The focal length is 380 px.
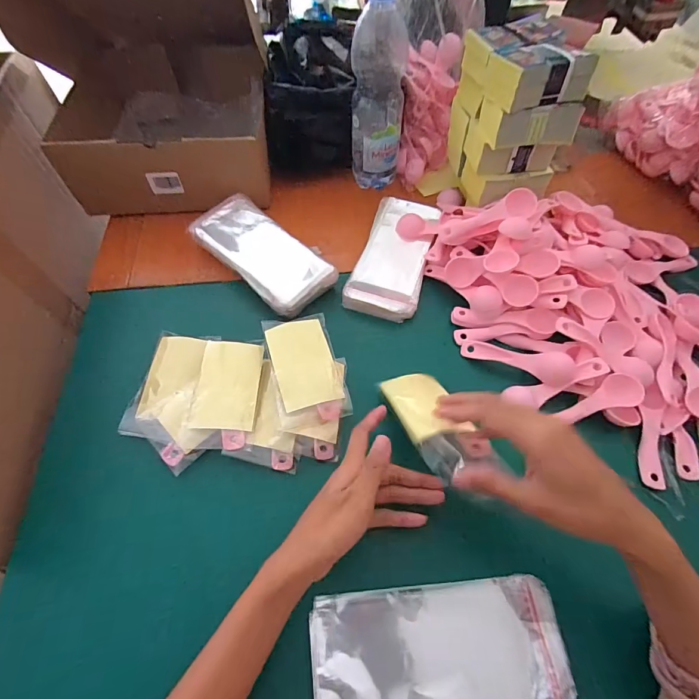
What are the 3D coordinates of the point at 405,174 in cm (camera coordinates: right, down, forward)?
(8.3, -26.2, 57.2)

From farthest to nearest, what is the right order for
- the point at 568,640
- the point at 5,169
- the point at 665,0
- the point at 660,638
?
the point at 665,0, the point at 5,169, the point at 568,640, the point at 660,638

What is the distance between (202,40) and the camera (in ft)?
1.917

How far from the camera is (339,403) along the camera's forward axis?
0.375m

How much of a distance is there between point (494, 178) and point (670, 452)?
14.01 inches

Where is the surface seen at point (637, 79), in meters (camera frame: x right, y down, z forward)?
(0.620, -0.582, 0.823)

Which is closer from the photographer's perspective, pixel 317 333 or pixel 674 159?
pixel 317 333

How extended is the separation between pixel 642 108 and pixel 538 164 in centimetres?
28.6

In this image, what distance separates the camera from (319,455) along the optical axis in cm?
36.8

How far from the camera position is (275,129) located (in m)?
0.553

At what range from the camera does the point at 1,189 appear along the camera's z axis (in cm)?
41.3

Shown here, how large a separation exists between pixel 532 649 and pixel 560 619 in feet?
0.272

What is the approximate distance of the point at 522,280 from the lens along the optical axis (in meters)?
0.424

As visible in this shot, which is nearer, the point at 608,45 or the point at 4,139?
the point at 4,139

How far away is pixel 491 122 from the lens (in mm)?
443

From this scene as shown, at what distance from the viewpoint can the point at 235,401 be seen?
0.371 meters

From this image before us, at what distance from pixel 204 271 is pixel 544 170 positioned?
447mm

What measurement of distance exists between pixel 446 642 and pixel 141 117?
0.800 meters

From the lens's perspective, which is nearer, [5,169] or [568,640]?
[568,640]

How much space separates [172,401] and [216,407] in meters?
0.048

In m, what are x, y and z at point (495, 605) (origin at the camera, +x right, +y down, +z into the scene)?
(0.114, 0.201, 0.300)

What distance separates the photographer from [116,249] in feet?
1.680

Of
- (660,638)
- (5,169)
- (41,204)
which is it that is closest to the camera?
(660,638)
